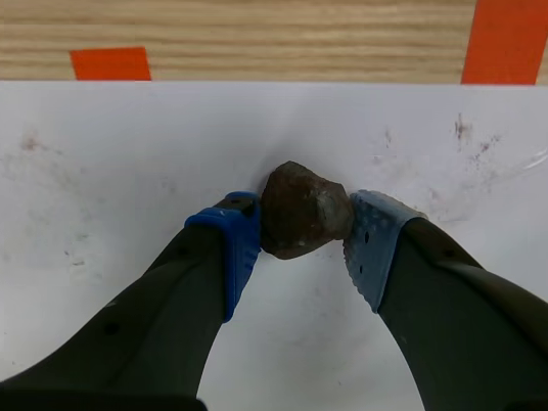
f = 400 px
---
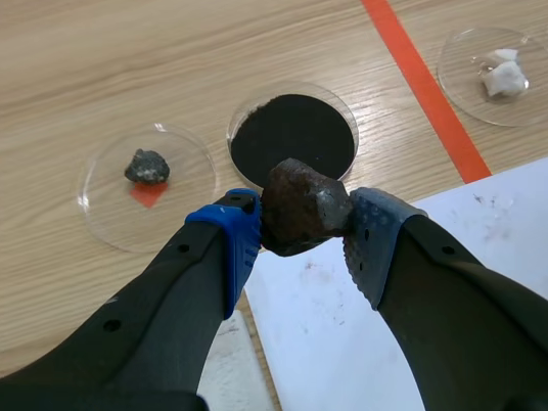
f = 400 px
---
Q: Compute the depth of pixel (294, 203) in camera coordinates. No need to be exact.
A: 13 cm
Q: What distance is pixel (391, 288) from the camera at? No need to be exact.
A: 12 cm
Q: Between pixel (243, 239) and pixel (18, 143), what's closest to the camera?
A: pixel (243, 239)
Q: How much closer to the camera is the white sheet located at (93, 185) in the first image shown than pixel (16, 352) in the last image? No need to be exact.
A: 11 cm
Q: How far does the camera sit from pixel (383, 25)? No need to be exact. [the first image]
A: 10 cm
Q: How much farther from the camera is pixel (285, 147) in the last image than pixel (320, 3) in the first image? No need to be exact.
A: 18 cm
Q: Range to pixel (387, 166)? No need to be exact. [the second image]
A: 27 cm
